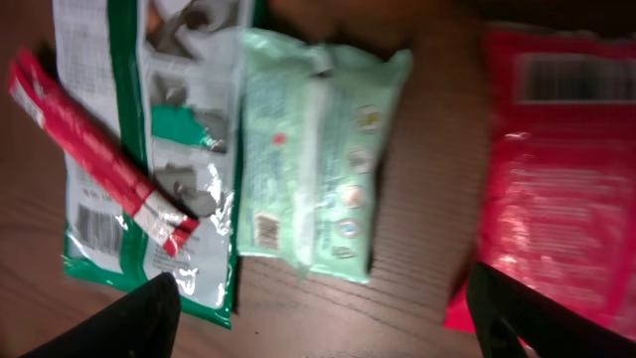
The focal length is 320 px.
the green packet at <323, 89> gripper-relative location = 3mm right, then 46mm up, then 81mm forward.
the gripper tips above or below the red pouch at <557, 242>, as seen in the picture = Below.
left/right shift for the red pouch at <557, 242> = 105mm right.
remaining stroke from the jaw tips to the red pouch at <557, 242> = 43mm.
